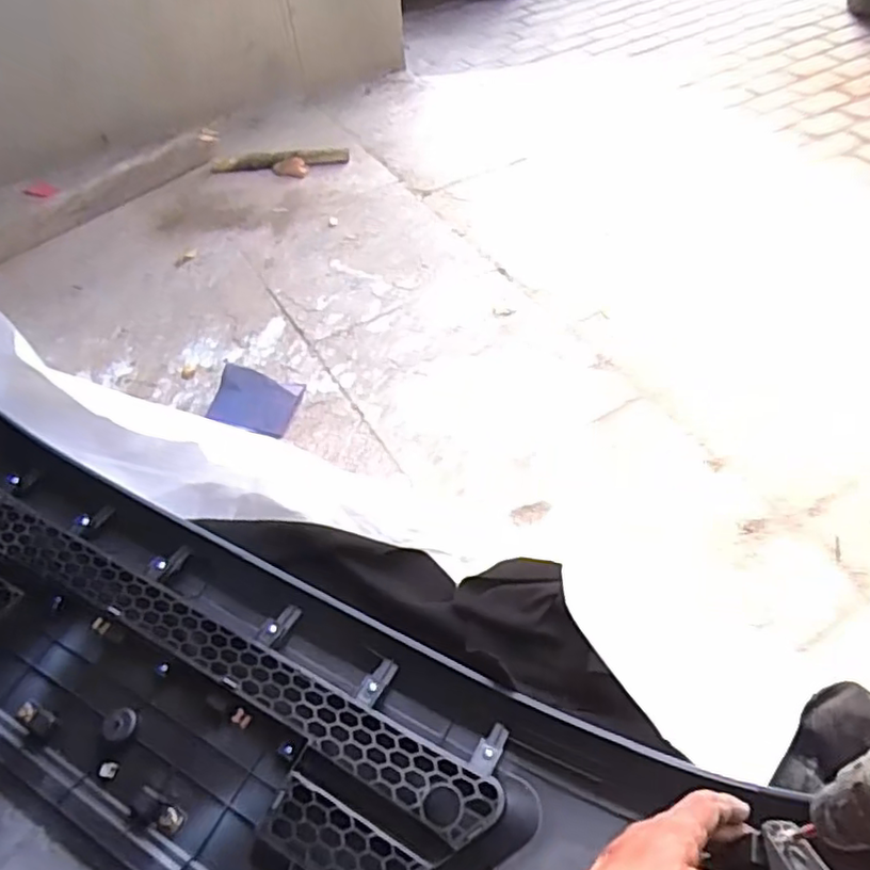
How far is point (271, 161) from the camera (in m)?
1.529
